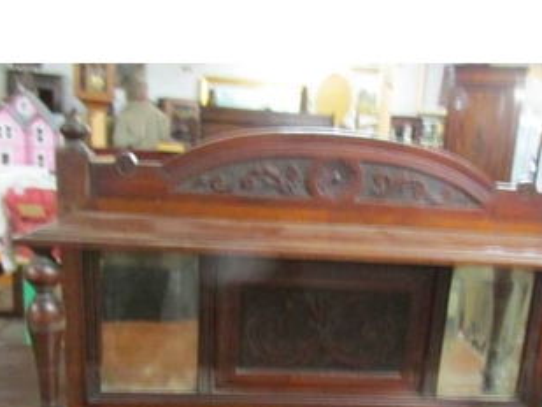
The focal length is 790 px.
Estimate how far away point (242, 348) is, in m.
1.625
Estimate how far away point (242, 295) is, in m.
1.587
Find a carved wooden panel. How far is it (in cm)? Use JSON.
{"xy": [321, 183], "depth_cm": 157.7}
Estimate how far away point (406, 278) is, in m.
1.613
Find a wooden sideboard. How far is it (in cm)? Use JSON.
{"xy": [307, 360], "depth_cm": 165.4}
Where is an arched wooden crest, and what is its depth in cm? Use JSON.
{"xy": [328, 171], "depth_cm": 157.5}
